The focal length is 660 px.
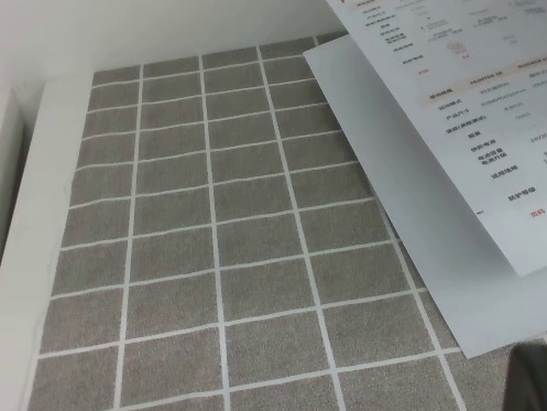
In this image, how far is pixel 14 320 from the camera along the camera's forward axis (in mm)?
379

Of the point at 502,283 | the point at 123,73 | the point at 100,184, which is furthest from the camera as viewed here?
the point at 123,73

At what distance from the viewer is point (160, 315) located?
361 millimetres

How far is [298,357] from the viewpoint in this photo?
1.062 feet

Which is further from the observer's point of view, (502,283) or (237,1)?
(237,1)

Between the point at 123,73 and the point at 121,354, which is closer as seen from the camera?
the point at 121,354

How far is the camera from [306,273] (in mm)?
370

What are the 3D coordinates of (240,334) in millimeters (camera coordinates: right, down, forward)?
(-17, 67, 342)

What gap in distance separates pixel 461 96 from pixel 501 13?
0.098 meters

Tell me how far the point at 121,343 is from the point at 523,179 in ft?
0.732

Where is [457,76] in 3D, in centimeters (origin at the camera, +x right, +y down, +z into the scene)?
(11.1, -7.8, 40.3)

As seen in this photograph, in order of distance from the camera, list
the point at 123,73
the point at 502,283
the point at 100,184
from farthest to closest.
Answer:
the point at 123,73 > the point at 100,184 > the point at 502,283

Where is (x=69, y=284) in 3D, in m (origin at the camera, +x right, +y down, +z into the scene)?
(-0.119, 0.046, 0.393)

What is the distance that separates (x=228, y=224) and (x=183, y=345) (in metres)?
0.097

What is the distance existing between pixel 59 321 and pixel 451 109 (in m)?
0.250

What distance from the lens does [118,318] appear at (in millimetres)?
364

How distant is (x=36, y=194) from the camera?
1.558 ft

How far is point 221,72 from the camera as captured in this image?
58.6 centimetres

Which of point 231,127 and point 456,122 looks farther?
point 231,127

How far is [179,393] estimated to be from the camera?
12.53 inches

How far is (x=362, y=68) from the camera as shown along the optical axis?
1.667ft

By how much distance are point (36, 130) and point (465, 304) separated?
37.4 cm

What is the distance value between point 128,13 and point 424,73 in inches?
11.54
